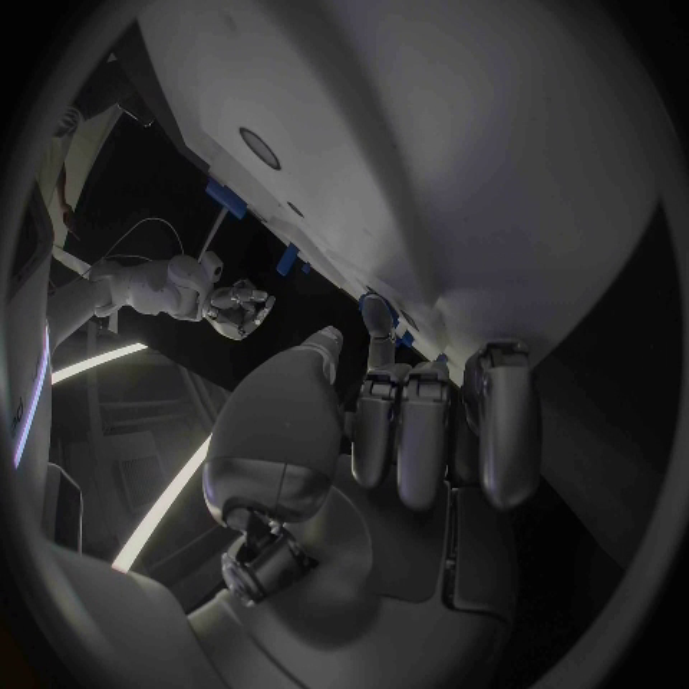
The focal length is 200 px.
Distance from camera to pixel column 388, row 165: does it exceed 3.6 inches? Yes or no?
Answer: No
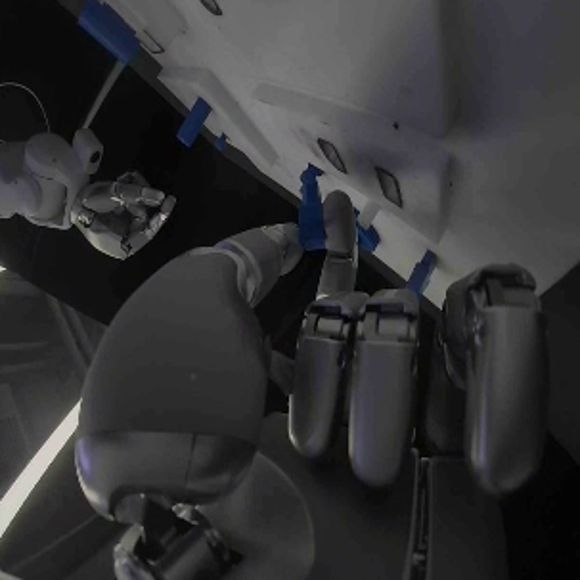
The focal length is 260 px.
Distance from camera to pixel column 167, row 25: does it exceed 3 inches? Yes or no?
Answer: Yes
